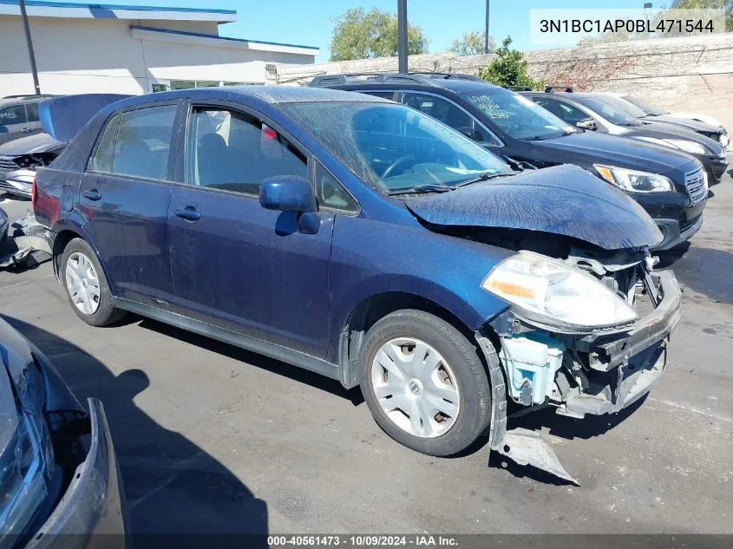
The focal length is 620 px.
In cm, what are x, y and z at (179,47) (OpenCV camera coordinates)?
(-859, -1042, 2858)

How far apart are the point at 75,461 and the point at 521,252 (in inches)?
80.2

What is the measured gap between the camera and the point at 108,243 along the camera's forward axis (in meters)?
4.50

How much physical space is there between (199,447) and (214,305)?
927 millimetres

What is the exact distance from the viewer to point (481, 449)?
3342 mm

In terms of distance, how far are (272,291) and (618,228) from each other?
188 centimetres

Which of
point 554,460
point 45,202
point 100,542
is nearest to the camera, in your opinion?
point 100,542

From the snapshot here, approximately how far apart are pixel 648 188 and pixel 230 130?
4.25m

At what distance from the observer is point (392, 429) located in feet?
11.0

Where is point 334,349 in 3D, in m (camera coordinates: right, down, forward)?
(-0.18, 0.41, 3.43)

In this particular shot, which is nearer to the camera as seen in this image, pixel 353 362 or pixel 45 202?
pixel 353 362

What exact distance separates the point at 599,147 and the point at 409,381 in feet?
14.4

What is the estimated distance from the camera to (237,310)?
12.5 feet

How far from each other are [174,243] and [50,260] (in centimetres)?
414

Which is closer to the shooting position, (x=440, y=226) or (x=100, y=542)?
(x=100, y=542)

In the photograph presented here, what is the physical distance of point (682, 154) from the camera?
22.1 ft

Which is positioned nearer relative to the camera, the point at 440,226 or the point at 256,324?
the point at 440,226

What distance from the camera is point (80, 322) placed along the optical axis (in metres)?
5.23

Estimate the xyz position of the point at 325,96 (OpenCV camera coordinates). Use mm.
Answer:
(-269, -1175, 4117)

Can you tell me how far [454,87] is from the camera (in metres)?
7.21

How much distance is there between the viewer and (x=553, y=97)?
10.9 metres

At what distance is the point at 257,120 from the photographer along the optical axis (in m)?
3.73

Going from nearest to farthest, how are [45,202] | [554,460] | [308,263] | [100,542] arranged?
[100,542] < [554,460] < [308,263] < [45,202]
